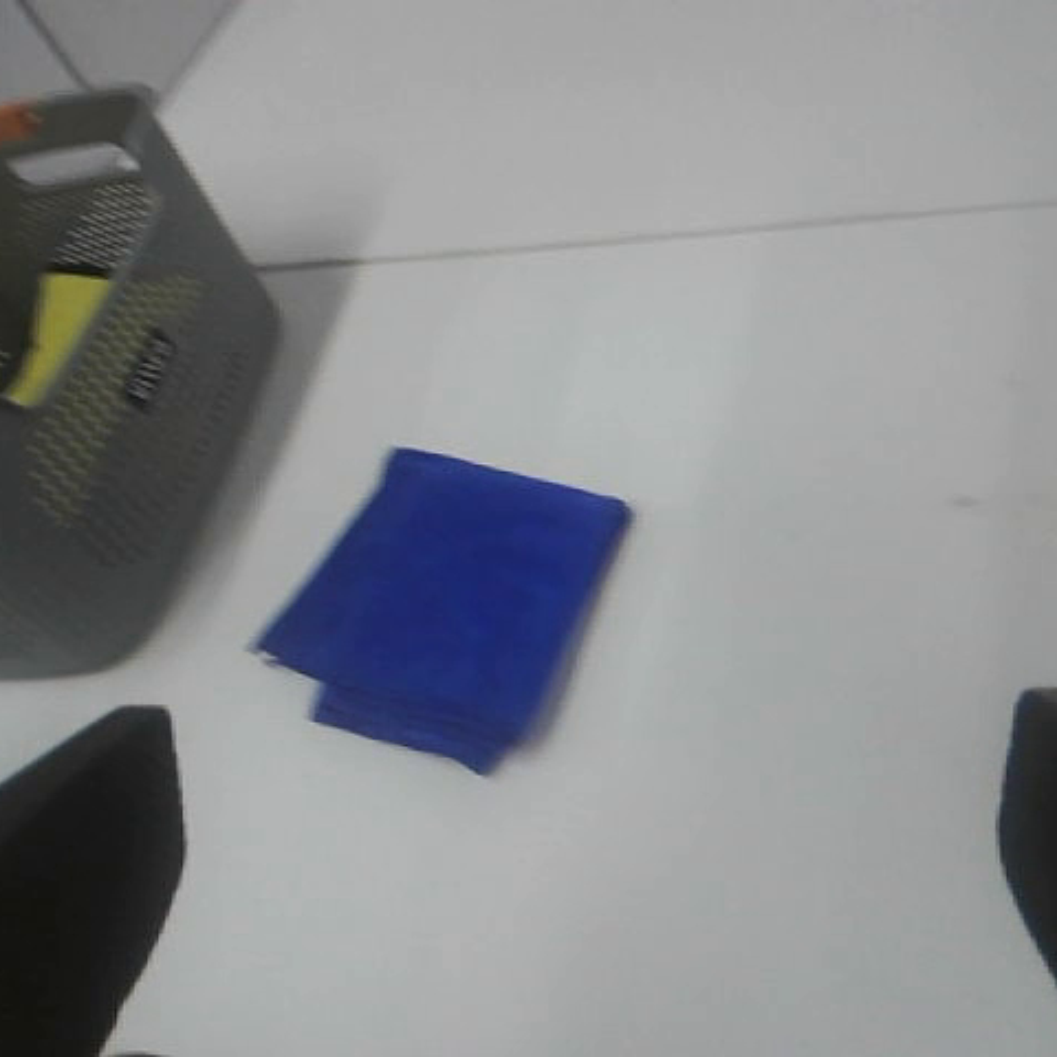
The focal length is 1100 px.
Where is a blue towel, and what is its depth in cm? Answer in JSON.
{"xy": [434, 626], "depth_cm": 61.7}
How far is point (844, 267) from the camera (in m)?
0.703
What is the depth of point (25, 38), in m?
0.964
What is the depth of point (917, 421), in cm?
62.0
